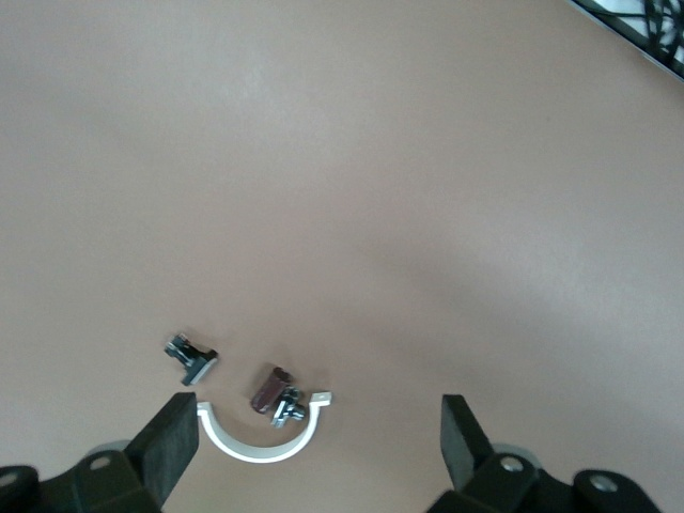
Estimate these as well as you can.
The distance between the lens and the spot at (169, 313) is 56 centimeters.
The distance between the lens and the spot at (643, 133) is 51 centimeters.
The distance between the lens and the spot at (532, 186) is 52 centimeters.
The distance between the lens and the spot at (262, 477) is 61 centimeters.
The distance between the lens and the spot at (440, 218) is 53 centimeters.
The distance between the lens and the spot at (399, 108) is 50 centimeters.
